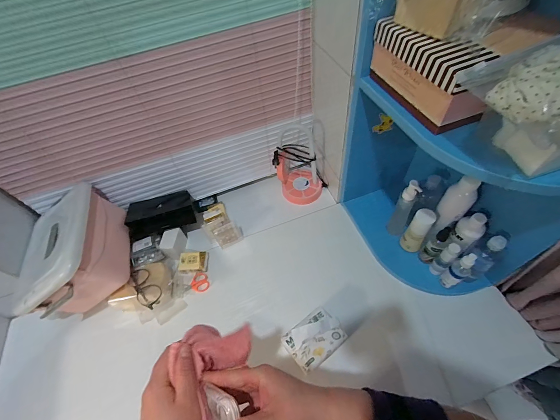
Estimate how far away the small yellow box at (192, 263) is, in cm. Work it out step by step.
Edges: (178, 262), (207, 262)
Real size ~ 8.2 cm
Size in pixels = 207 - 178 = 29 px
Focal length ~ 270 px
Depth = focal length * real size / size in pixels = 270 * 8.2 / 29 = 76.3 cm
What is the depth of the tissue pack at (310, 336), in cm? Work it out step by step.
Edges: (293, 359), (338, 320)
Real size ~ 13.1 cm
Size in pixels = sqrt((338 - 293)**2 + (359 - 320)**2) = 60 px
Depth = focal length * real size / size in pixels = 270 * 13.1 / 60 = 59.0 cm
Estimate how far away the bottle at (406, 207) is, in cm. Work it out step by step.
Edges: (417, 180), (392, 235)
Real size ~ 15.1 cm
Size in pixels = sqrt((417 - 392)**2 + (235 - 180)**2) = 60 px
Depth = focal length * real size / size in pixels = 270 * 15.1 / 60 = 68.0 cm
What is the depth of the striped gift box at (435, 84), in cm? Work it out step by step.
Edges: (370, 68), (485, 104)
Real size ~ 18.3 cm
Size in pixels = sqrt((485 - 370)**2 + (104 - 68)**2) = 121 px
Depth = focal length * real size / size in pixels = 270 * 18.3 / 121 = 40.8 cm
